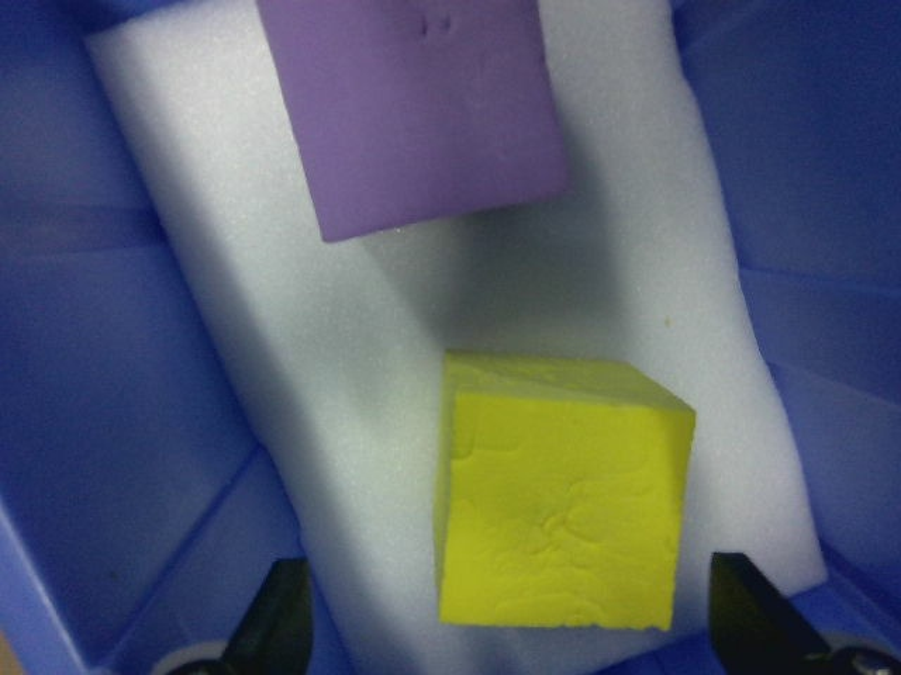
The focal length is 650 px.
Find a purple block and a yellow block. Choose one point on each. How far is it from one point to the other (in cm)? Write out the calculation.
Purple block: at (414, 106), depth ≈ 14.0 cm
Yellow block: at (561, 491), depth ≈ 15.9 cm
Offset in the image plane ≈ 9.4 cm
Depth offset = 15.9 - 14.0 = 1.9 cm
Total distance = sqrt(offset in the image plane^2 + depth offset^2) = sqrt(9.4^2 + 1.9^2) = 9.6 cm
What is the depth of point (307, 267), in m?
0.203
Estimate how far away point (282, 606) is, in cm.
12.1
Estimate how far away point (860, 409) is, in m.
0.175
